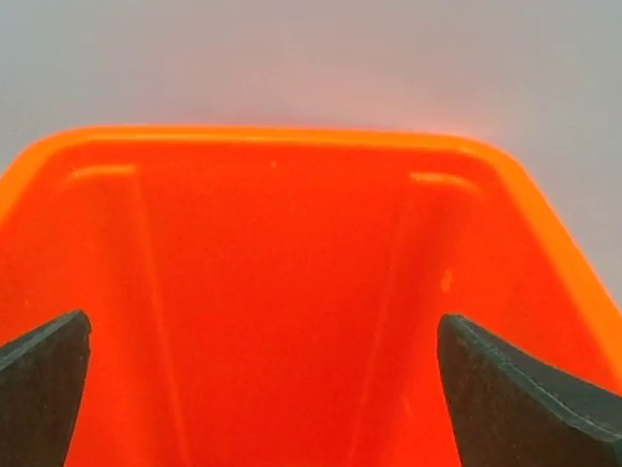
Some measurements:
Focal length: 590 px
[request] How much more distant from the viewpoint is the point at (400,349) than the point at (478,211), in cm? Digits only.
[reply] 8.0
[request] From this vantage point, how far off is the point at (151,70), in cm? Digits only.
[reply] 38.7
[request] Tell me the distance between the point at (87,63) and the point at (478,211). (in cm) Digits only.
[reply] 27.5
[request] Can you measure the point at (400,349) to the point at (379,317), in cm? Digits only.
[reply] 3.4
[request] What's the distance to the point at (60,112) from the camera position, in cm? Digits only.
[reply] 41.6
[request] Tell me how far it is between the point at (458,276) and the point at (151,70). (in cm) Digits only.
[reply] 24.6
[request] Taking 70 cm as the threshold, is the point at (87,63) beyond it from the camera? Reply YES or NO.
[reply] NO
